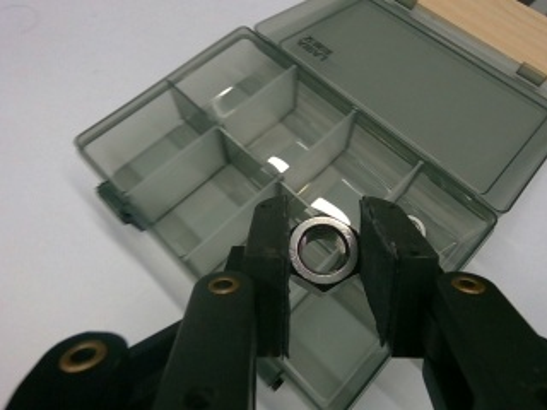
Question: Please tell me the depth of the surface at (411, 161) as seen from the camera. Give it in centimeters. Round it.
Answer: About 21 cm

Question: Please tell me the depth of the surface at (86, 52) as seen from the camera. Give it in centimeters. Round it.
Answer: About 30 cm

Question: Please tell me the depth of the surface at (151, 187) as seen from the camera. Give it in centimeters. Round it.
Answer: About 20 cm

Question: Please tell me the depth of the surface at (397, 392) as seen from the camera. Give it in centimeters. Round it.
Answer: About 19 cm

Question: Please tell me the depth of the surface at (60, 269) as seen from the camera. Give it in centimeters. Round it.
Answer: About 22 cm

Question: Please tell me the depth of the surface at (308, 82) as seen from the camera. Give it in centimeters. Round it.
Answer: About 23 cm

